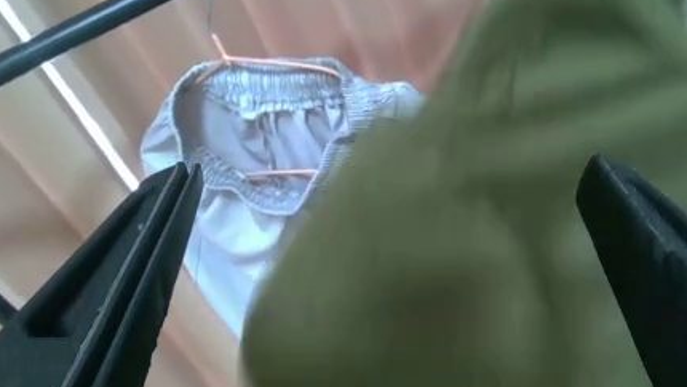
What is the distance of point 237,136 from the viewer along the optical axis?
0.52 metres

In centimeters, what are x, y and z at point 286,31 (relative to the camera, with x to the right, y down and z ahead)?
(-7.2, -20.4, 65.3)

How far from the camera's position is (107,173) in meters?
0.66

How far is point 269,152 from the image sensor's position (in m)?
0.53

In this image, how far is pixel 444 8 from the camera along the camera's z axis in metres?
0.72

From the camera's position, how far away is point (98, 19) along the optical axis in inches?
17.15

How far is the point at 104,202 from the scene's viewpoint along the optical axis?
68.0 cm

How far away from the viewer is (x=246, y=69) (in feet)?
1.61

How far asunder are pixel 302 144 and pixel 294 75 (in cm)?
7.1

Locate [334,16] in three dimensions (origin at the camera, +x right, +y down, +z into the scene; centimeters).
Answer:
(-1.2, -22.7, 66.9)

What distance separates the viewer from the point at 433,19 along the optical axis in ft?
2.38

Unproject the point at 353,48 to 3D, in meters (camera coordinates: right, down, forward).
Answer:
(0.013, -0.194, 0.698)

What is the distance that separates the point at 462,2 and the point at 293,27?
0.830ft

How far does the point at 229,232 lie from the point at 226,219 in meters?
0.01

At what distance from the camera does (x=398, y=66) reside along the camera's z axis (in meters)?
0.74
